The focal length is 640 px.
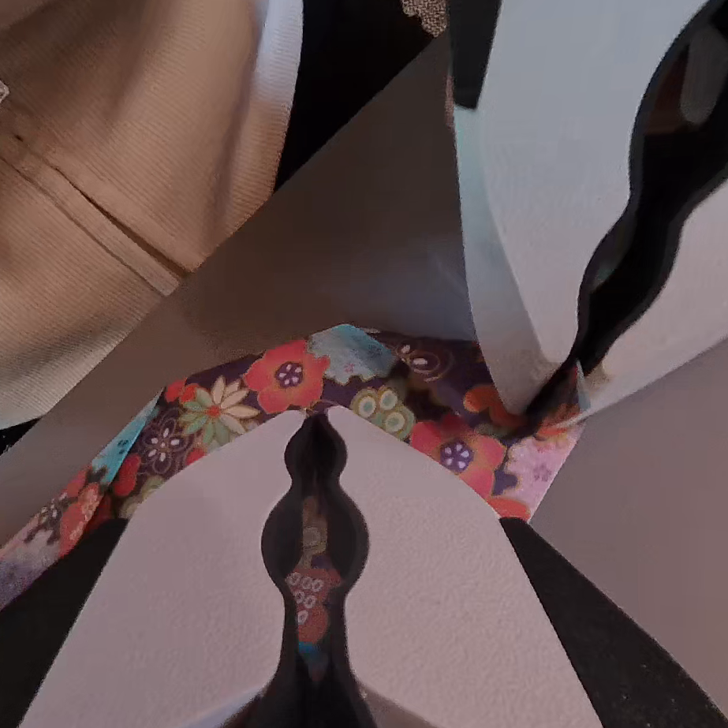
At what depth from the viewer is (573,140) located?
0.095 m

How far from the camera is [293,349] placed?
15.6 centimetres

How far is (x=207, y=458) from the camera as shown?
106mm

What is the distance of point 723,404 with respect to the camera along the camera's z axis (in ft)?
0.426

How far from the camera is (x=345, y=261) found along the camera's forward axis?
165mm

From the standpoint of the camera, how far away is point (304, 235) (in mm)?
171

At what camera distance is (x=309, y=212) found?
0.174 metres

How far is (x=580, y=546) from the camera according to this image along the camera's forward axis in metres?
0.125
